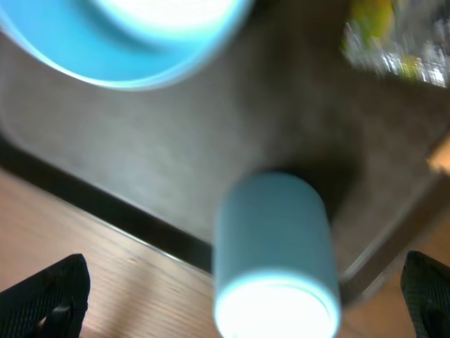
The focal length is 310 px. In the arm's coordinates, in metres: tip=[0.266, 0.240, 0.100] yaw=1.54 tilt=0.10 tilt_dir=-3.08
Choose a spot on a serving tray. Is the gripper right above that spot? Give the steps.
Serving tray: at (185, 141)
Going straight down, the gripper lands at: (250, 167)
Offset right in the picture ≈ -0.042 m
Offset up in the picture ≈ 0.017 m
Picture right, in the arm's axes = (cos(yaw), sin(yaw)) = (cos(1.54), sin(1.54)) = (0.031, 1.000)
Picture up, in the arm's axes = (-sin(yaw), cos(yaw)) = (-1.000, 0.031)
Move = offset right · picture right + offset up · picture up = -0.042 · (0.031, 1.000) + 0.017 · (-1.000, 0.031) = (-0.018, -0.041) m
New position = tip + move = (0.266, 0.240) + (-0.018, -0.041) = (0.248, 0.199) m
Length of the move = √((-0.018)² + (-0.041)²) = 0.045 m
Lined up (within 0.02 m)? 0.045 ≥ 0.02, so no
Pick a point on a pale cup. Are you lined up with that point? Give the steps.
Pale cup: at (273, 245)
Going straight down, the gripper lands at: (250, 167)
Offset right in the picture ≈ 0.012 m
Offset up in the picture ≈ -0.017 m
Picture right, in the arm's axes = (cos(yaw), sin(yaw)) = (cos(1.54), sin(1.54)) = (0.031, 1.000)
Picture up, in the arm's axes = (-sin(yaw), cos(yaw)) = (-1.000, 0.031)
Move = offset right · picture right + offset up · picture up = 0.012 · (0.031, 1.000) + (-0.017) · (-1.000, 0.031) = (0.017, 0.011) m
New position = tip + move = (0.266, 0.240) + (0.017, 0.011) = (0.283, 0.251) m
Length of the move = √(0.017² + 0.011²) = 0.02025 m
Lined up (within 0.02 m)? 0.02025 ≥ 0.02, so no
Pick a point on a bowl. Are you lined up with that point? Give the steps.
Bowl: at (128, 38)
Going straight down, the gripper lands at: (250, 167)
Offset right in the picture ≈ -0.068 m
Offset up in the picture ≈ 0.077 m
Picture right, in the arm's axes = (cos(yaw), sin(yaw)) = (cos(1.54), sin(1.54)) = (0.031, 1.000)
Picture up, in the arm's axes = (-sin(yaw), cos(yaw)) = (-1.000, 0.031)
Move = offset right · picture right + offset up · picture up = -0.068 · (0.031, 1.000) + 0.077 · (-1.000, 0.031) = (-0.079, -0.066) m
New position = tip + move = (0.266, 0.240) + (-0.079, -0.066) = (0.187, 0.174) m
Length of the move = √((-0.079)² + (-0.066)²) = 0.103 m
Lined up (within 0.02 m)? 0.103 ≥ 0.02, so no
